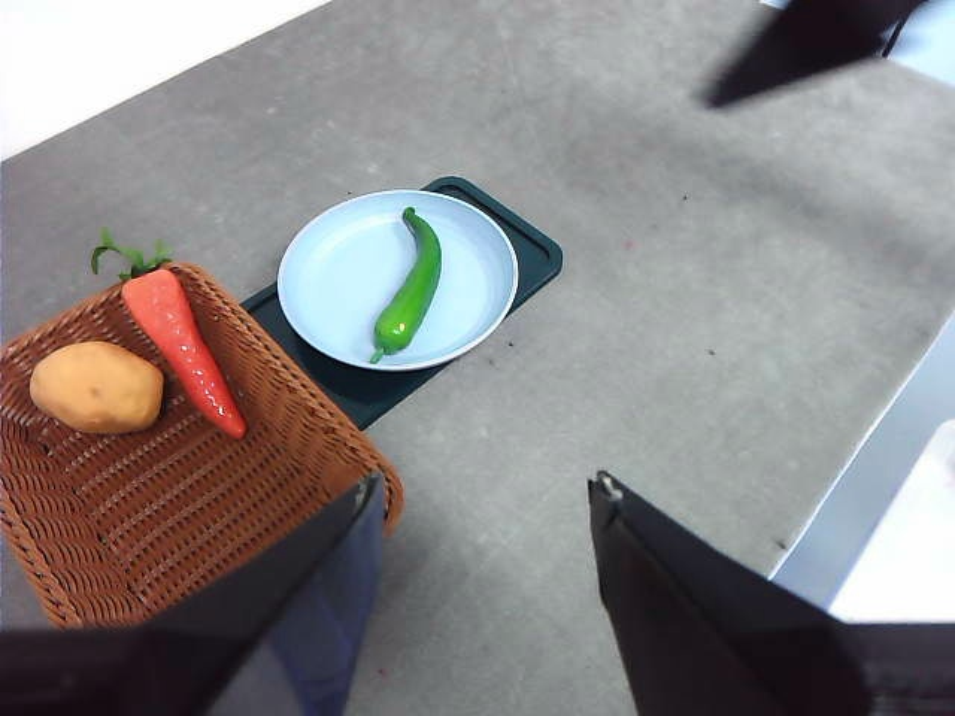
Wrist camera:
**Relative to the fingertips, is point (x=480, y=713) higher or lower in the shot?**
lower

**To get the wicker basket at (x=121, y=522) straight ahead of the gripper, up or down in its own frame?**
down

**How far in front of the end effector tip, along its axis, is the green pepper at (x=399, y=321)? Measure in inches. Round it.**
16 in

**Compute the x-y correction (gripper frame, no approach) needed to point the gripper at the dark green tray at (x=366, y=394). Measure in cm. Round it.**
left: 10 cm / down: 14 cm

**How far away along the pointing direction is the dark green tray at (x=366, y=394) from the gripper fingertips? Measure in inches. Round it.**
15 in

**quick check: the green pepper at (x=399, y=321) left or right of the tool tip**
left

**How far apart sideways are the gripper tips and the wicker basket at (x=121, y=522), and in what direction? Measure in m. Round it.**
left: 0.25 m

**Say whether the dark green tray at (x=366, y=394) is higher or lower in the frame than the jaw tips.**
higher

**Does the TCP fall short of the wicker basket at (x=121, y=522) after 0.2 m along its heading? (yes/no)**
yes

